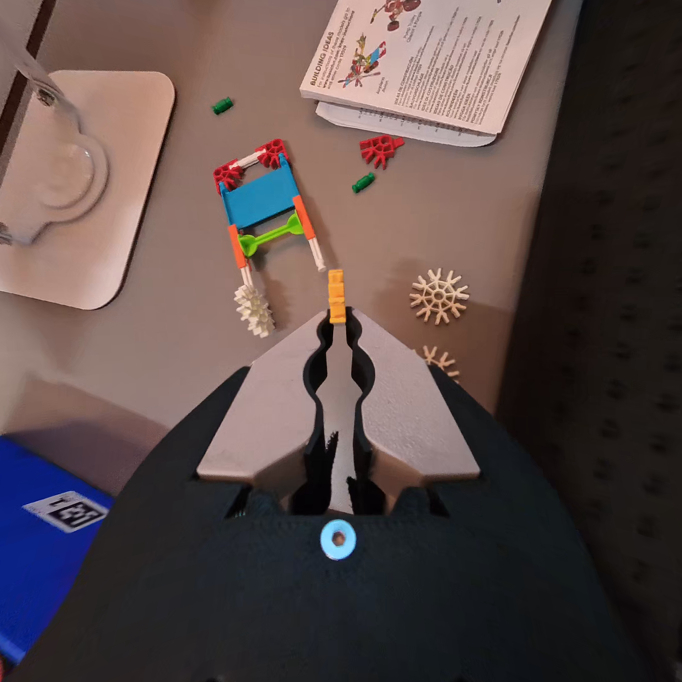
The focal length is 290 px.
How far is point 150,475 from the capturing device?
63mm

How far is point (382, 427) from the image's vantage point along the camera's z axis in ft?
0.242

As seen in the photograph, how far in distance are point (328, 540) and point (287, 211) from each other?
22.6cm

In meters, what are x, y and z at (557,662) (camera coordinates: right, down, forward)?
(0.028, 0.042, 0.037)

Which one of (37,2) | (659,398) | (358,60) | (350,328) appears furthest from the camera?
(37,2)

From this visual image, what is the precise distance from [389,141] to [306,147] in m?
0.067

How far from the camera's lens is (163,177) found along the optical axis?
25.2cm

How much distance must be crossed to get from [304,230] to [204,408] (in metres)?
0.158

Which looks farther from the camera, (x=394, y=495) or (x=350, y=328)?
(x=350, y=328)

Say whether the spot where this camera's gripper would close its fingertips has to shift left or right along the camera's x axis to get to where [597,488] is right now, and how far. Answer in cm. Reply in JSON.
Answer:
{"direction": "right", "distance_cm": 13.4}

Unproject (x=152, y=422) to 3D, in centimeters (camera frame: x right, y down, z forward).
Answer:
(-14.8, 6.4, 22.5)

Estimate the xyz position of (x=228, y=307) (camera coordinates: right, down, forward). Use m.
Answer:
(-0.089, -0.026, 0.225)

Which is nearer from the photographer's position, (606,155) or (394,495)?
(394,495)

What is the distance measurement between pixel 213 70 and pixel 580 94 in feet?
0.950

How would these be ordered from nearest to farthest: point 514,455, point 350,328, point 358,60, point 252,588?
point 252,588, point 514,455, point 350,328, point 358,60

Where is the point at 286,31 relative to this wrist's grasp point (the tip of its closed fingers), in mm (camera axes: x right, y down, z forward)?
(-47, -252, 95)

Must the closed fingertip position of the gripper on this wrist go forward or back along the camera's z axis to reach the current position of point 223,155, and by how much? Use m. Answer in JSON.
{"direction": "forward", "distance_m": 0.092}

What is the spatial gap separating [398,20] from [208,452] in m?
0.296

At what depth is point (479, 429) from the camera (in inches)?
2.89

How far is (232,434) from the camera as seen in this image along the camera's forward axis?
2.84 inches

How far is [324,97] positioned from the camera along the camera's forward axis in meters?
0.213

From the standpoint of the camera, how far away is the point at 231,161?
0.233 metres

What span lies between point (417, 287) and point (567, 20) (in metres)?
0.221

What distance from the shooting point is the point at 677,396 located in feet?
0.487

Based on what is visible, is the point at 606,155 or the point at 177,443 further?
the point at 606,155

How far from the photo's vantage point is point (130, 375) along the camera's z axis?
23.4 centimetres

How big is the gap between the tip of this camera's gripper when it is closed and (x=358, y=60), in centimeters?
19.5
